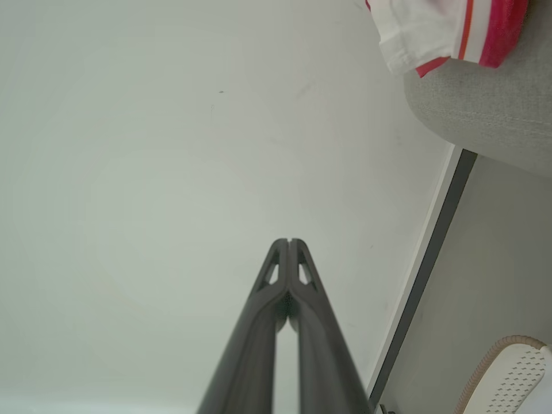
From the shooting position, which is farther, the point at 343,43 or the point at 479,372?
the point at 343,43

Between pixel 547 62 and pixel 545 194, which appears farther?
pixel 545 194

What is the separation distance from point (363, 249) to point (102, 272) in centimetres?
69.3

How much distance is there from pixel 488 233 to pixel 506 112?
0.504m

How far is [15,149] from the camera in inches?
24.21

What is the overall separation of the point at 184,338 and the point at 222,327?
12.6cm

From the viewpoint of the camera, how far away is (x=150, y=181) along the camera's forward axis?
657 millimetres

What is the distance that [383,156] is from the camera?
648 mm

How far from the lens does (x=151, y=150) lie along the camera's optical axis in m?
0.631

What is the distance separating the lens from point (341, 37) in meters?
0.557

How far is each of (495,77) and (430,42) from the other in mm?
61

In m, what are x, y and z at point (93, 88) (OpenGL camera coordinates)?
(-0.361, 0.233, -0.582)

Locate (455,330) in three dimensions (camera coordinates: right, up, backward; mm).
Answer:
(449, -311, -652)

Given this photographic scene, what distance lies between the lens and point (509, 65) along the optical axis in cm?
18.9

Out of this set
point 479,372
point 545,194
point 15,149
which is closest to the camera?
point 479,372

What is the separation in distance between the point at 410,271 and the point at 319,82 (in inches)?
21.89

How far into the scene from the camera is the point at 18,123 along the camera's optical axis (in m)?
0.596

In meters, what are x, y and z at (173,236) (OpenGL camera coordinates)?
(-0.258, -0.074, -0.711)

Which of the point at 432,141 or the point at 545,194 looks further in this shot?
the point at 432,141

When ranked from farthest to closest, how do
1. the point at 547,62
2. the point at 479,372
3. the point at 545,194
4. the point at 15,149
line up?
the point at 15,149 → the point at 545,194 → the point at 479,372 → the point at 547,62

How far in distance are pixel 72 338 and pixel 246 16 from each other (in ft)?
3.186

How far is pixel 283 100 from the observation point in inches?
23.58

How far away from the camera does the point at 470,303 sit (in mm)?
617
